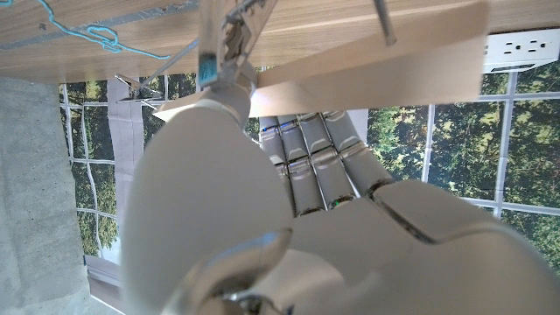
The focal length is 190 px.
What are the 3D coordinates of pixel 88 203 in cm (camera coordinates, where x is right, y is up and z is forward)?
(-78.6, -15.8, 81.9)

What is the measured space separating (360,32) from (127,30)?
41.3 cm

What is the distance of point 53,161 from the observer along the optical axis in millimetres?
811

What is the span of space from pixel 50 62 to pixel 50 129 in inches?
16.75

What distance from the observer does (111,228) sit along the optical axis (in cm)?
79.5

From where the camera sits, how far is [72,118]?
785 millimetres

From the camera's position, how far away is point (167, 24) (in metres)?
0.324

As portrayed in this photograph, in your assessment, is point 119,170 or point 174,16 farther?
point 119,170

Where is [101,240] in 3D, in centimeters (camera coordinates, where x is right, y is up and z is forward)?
(-73.6, -30.2, 82.5)

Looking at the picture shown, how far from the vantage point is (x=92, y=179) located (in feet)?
2.602

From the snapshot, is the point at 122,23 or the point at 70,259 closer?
the point at 122,23

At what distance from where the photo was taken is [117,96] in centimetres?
69.7

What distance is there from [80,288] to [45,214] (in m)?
0.375

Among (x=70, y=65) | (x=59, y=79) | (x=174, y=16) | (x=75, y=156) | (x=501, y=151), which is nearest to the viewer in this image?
(x=174, y=16)

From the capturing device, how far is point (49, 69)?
58.5 cm

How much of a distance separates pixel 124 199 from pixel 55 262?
0.463 meters

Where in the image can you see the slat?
(376,60)

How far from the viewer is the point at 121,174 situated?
2.426 ft
